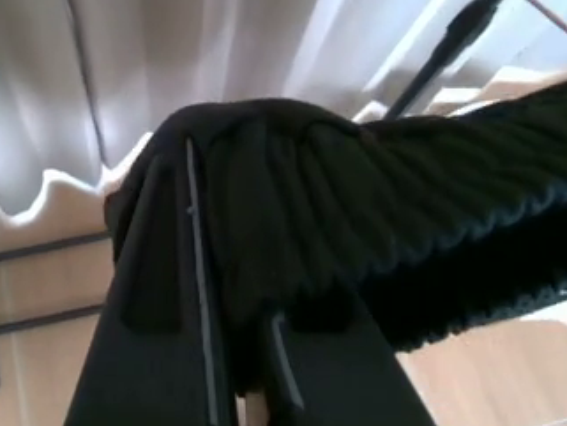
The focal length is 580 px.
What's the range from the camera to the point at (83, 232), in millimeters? Relative to the camera, the point at (83, 232) sits at a depth of 1341 millimeters.
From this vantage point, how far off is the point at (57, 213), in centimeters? The point at (57, 213) lies at roughly 134.3 centimeters from the camera.
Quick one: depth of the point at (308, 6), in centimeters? The point at (308, 6) sits 100.1 centimeters from the camera.
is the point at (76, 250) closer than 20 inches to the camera No.
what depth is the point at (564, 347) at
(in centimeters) Measured from the camera, the point at (564, 347) is 148.4 centimeters away.
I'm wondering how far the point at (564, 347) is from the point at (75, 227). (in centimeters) In the real scene, the point at (75, 227) and the point at (564, 347) are separated by 116.6 centimeters, point to point.
